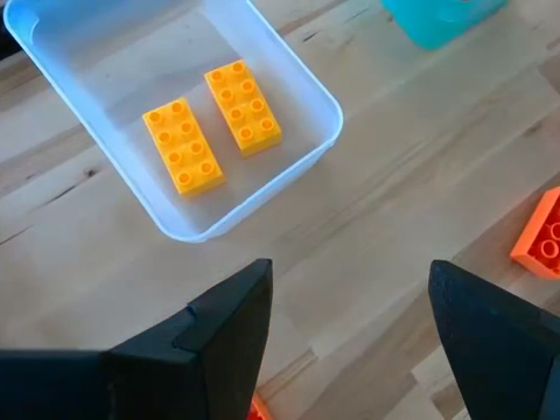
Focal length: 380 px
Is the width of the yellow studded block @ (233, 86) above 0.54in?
Yes
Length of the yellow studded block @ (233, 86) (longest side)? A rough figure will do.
Around 3in
